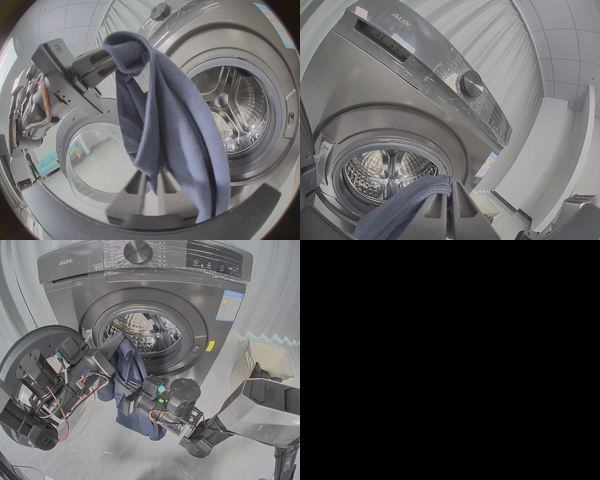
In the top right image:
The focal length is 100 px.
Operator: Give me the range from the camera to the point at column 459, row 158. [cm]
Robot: 27.1
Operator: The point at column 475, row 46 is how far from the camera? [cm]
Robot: 85.8
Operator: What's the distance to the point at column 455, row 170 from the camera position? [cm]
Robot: 28.0
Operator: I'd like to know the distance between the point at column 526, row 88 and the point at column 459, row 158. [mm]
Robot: 1910
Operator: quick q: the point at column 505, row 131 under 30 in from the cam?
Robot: yes
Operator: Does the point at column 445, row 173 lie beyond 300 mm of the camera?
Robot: no
